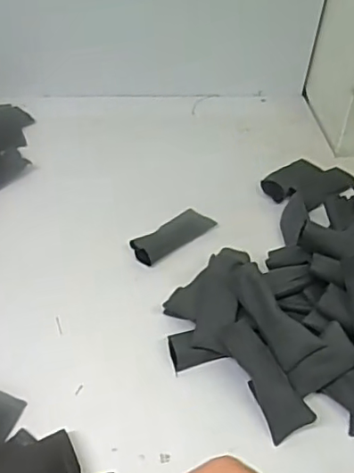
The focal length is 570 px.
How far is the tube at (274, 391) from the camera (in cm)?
52.0
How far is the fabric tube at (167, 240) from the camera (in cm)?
67.4
